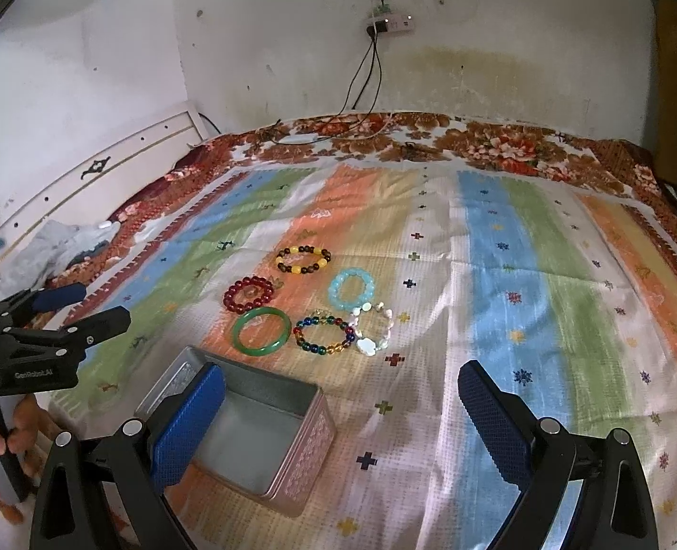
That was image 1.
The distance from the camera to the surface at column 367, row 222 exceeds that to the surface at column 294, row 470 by 35.6 cm.
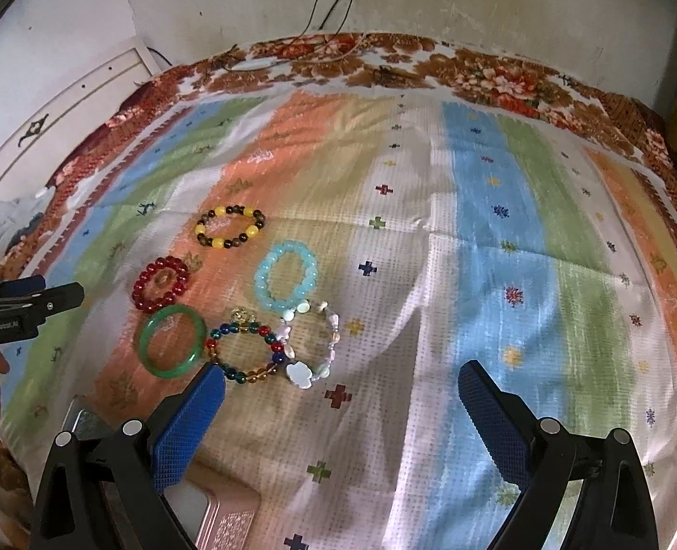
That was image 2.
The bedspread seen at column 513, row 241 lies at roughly 27.2 cm from the camera.
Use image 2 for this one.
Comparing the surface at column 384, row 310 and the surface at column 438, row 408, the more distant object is the surface at column 384, row 310.
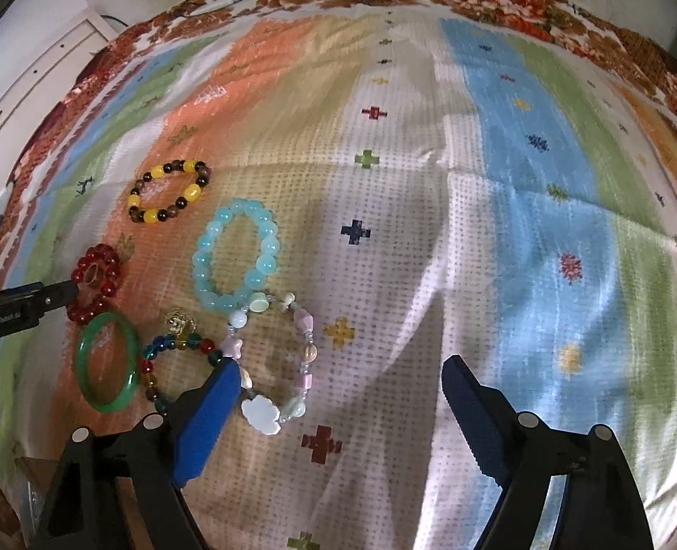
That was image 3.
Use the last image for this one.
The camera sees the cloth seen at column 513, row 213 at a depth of 16.0 cm.
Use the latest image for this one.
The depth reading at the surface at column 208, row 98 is 26.3 cm.
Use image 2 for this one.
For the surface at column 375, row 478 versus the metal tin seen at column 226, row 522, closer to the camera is the metal tin seen at column 226, row 522.
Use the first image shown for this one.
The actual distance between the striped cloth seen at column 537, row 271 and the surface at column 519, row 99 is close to 84.2 cm.
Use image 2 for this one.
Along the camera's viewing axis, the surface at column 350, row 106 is 48.3 cm out.
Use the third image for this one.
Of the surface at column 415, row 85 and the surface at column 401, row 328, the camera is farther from the surface at column 415, row 85.
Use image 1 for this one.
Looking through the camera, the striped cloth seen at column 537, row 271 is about 35.6 cm away.
